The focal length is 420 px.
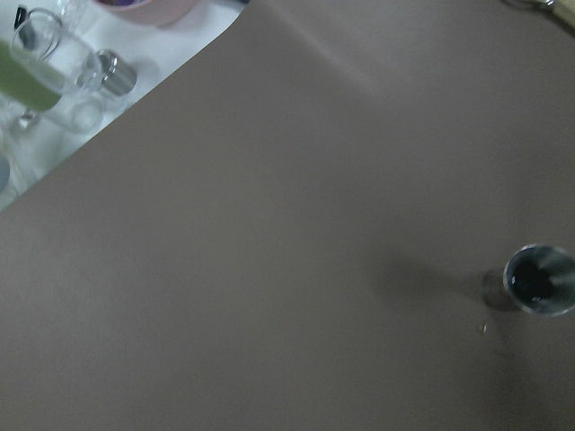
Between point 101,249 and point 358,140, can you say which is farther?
point 101,249

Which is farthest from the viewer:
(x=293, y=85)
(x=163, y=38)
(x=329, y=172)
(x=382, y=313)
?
(x=163, y=38)

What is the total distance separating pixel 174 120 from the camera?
491 millimetres

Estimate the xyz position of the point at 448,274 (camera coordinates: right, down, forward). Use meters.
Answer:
(0.152, 0.053, 0.395)

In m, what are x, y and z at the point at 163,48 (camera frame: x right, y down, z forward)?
(-0.156, -0.211, 0.522)

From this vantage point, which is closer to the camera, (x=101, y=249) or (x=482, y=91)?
(x=482, y=91)

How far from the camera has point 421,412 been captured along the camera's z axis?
377 mm

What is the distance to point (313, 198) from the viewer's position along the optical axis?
438 millimetres

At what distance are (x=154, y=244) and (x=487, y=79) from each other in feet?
1.290

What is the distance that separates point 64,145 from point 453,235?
0.464m

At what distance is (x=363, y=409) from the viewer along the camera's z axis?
387mm

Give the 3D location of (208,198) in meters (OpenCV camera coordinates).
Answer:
(-0.088, -0.021, 0.463)

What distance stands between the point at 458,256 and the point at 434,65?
20.1 cm

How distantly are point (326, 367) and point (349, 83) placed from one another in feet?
0.972

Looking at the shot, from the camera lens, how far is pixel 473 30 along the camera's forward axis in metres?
0.437

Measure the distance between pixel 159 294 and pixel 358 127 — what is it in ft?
0.919

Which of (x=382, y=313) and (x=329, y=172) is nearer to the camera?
(x=382, y=313)

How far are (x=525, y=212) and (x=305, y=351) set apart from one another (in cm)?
24.6

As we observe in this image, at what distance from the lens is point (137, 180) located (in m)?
0.486

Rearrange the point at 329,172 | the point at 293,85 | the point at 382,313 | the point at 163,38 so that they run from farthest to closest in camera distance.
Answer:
1. the point at 163,38
2. the point at 293,85
3. the point at 329,172
4. the point at 382,313

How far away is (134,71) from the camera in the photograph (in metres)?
0.522

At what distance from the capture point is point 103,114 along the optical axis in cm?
51.8

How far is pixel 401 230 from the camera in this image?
41.2 cm
